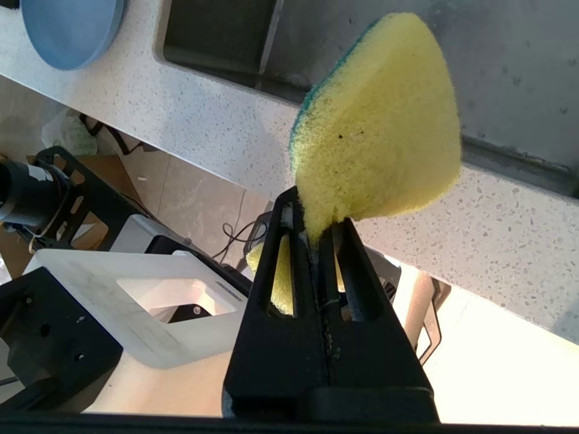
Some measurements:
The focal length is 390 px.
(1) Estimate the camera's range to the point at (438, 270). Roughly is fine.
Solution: ~35 cm
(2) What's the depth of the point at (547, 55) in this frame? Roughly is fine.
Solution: ~47 cm
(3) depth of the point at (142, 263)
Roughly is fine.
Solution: ~38 cm
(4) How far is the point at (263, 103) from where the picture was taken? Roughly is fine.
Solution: ~40 cm
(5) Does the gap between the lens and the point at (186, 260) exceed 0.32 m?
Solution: yes
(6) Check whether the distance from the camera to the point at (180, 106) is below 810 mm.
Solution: yes
